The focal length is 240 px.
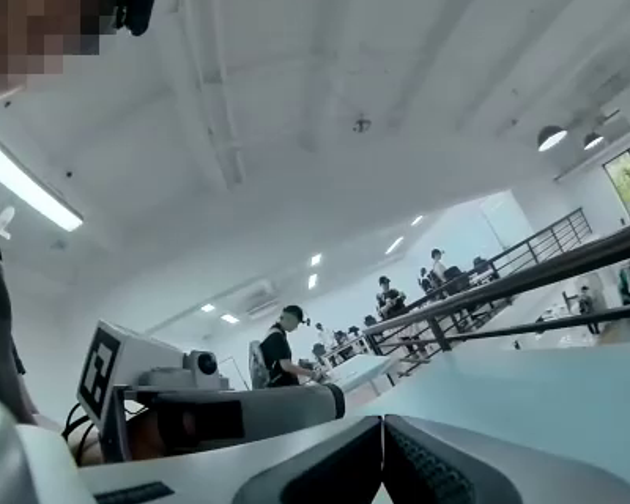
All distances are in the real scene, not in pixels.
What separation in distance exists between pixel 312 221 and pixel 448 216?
11.658ft

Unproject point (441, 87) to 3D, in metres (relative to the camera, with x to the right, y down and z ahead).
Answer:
(1.647, -2.499, 2.887)

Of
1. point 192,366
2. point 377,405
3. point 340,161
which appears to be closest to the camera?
point 192,366

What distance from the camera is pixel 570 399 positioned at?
0.261 metres

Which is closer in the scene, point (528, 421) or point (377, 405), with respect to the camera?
point (528, 421)

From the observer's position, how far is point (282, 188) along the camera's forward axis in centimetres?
337.0

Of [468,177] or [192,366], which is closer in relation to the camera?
[192,366]

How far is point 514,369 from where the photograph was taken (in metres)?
0.541

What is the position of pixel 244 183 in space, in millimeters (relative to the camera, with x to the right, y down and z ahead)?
(-956, -928, 3321)

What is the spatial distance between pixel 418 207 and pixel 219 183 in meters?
2.921

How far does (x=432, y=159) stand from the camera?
375.0cm

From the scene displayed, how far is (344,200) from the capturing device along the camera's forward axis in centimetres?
347.7

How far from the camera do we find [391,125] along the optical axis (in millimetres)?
3429

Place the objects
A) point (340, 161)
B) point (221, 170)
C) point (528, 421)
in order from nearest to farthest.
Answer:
1. point (528, 421)
2. point (221, 170)
3. point (340, 161)

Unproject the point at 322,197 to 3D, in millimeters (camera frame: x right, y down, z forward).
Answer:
(87, -767, 3427)

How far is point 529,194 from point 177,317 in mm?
6908

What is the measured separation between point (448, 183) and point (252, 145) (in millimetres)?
3155

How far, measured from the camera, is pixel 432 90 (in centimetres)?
293.0

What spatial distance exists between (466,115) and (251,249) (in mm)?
4104

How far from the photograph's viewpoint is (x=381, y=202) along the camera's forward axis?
356.5 centimetres

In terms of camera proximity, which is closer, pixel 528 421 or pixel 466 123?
pixel 528 421

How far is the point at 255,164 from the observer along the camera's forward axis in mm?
3227

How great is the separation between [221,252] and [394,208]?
2541 millimetres
